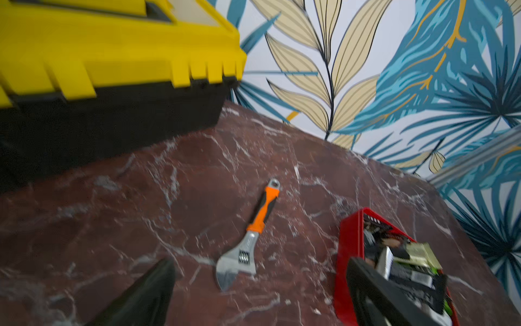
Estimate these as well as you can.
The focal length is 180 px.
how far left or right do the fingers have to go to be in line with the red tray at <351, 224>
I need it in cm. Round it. 18 to the right
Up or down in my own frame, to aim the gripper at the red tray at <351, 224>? down
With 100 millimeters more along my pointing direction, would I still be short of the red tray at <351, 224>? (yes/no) yes
